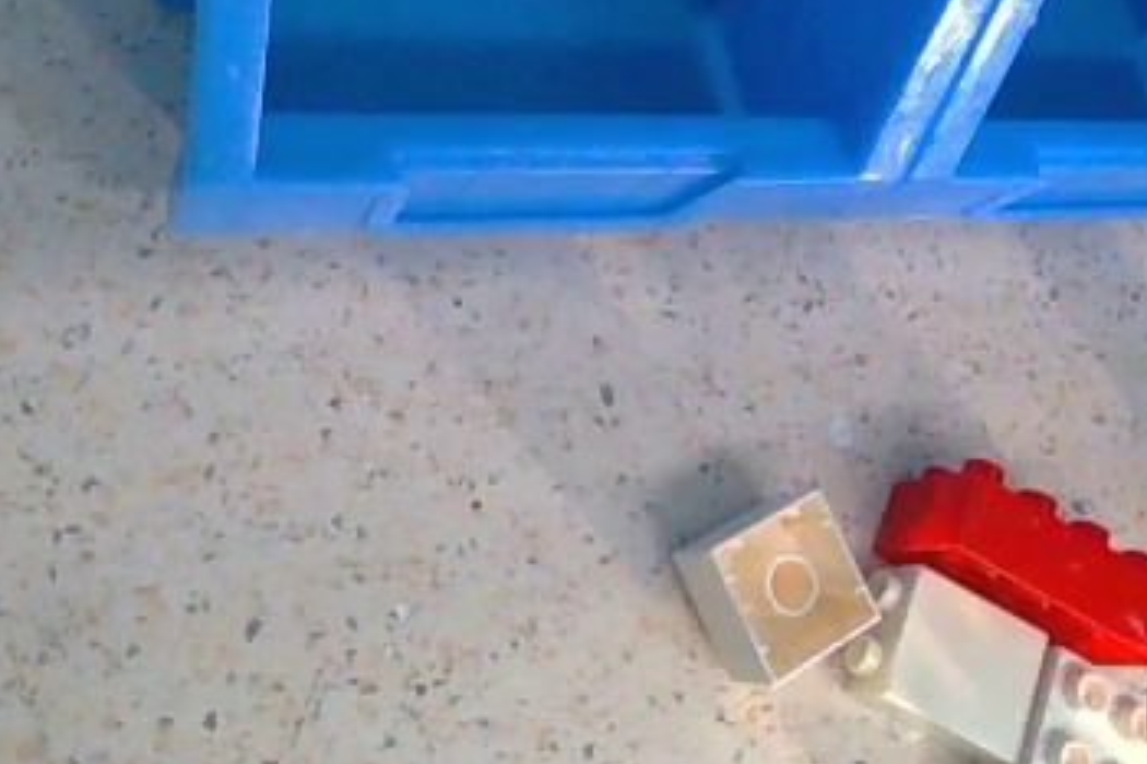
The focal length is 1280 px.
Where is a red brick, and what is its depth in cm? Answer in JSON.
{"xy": [1024, 559], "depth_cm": 29.1}
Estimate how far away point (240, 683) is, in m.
0.256
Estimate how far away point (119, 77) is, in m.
0.285
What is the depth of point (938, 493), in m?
0.298
